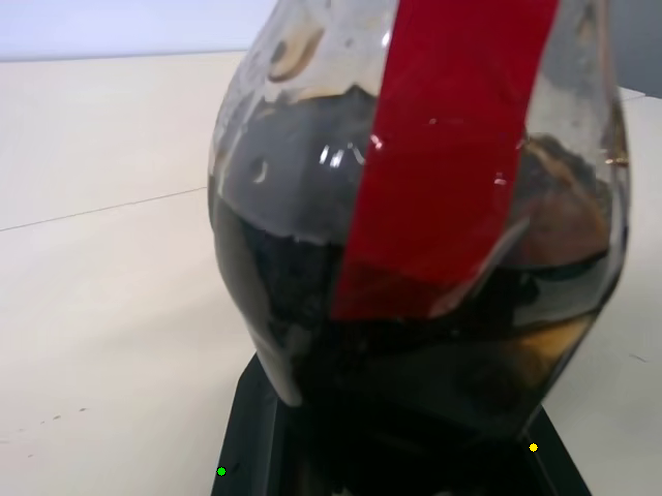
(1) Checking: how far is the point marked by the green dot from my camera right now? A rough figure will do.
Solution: approx. 2 inches
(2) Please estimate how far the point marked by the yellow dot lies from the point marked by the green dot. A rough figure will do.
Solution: approx. 2 inches
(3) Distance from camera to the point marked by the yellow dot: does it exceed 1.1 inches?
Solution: yes
